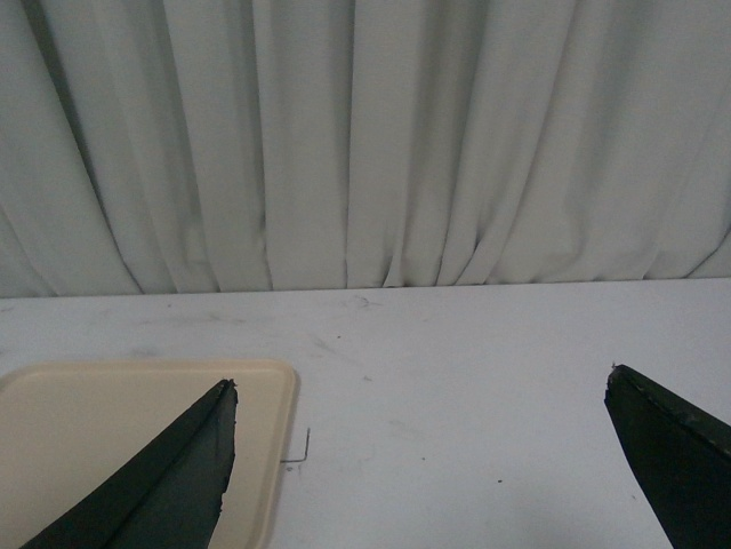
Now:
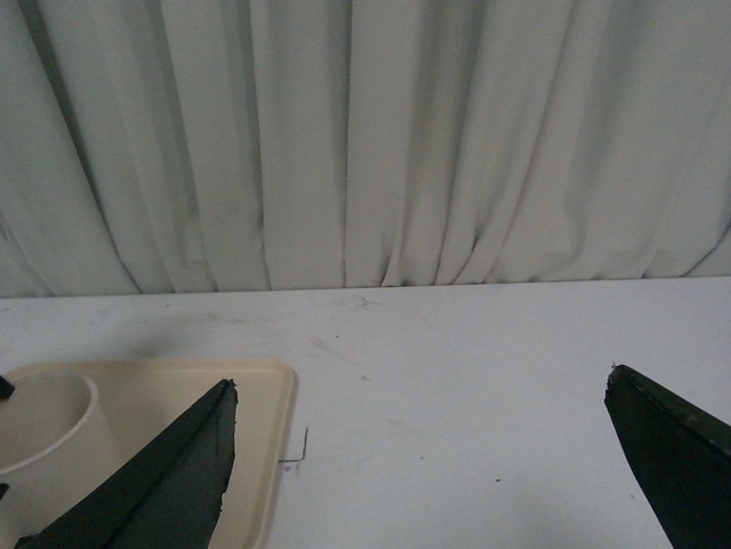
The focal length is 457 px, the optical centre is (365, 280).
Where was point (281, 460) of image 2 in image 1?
[283, 460]
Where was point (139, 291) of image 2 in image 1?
[142, 291]
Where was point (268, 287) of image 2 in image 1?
[270, 288]
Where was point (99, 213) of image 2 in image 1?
[102, 213]
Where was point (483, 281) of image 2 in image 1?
[485, 282]
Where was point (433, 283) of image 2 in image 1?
[434, 283]
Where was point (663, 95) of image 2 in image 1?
[665, 97]
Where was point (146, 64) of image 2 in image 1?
[149, 65]
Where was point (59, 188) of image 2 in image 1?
[62, 188]
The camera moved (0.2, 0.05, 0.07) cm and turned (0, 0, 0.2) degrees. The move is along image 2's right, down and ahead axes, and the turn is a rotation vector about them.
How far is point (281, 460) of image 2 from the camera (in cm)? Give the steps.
Match in image 1: (283, 460)
Lens distortion: small
With the camera's turn undone = (283, 460) rotated by (0, 0, -0.2) degrees = (284, 460)
Disparity in x = 284 - 281 = 3 px, too small to triangulate
Depth by eye ≈ 39.1 cm
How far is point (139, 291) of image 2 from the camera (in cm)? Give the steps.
Match in image 1: (142, 291)
Lens distortion: small
With the camera's turn undone = (142, 291) rotated by (0, 0, -0.2) degrees = (142, 292)
Disparity in x = 142 - 139 = 3 px, too small to triangulate
Depth by eye ≈ 61.8 cm
